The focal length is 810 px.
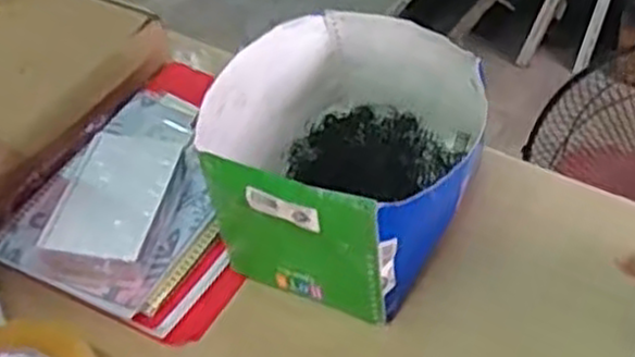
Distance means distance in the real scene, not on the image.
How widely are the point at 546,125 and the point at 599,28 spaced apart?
1503 mm

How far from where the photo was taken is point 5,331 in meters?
0.685

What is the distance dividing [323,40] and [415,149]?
14.2 cm

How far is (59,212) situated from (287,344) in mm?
228

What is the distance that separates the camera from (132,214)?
2.371 feet

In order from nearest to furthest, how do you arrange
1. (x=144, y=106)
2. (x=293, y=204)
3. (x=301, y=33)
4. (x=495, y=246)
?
(x=293, y=204) → (x=495, y=246) → (x=301, y=33) → (x=144, y=106)

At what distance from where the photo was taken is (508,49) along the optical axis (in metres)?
2.515

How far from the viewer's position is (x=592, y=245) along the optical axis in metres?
0.660

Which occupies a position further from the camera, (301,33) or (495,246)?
(301,33)

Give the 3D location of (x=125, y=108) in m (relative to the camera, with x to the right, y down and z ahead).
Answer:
(-0.194, -0.072, 0.883)

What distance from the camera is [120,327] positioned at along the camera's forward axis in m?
0.702

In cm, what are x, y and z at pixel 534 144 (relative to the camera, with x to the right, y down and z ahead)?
(27.0, -4.4, 98.0)

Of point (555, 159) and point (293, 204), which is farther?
point (555, 159)

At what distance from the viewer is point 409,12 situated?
259.4 cm

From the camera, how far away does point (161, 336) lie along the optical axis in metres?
0.705

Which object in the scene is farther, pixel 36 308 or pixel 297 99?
pixel 297 99

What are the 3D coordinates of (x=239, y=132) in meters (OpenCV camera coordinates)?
(-0.067, -0.041, 0.745)

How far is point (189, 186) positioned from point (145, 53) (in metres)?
0.220

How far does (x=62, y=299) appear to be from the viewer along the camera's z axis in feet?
2.327

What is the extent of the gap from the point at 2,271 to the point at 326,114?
330 mm

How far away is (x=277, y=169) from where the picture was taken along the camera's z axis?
0.783 meters

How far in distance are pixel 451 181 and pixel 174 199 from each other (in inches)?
10.85

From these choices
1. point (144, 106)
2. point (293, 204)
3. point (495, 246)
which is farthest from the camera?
point (144, 106)
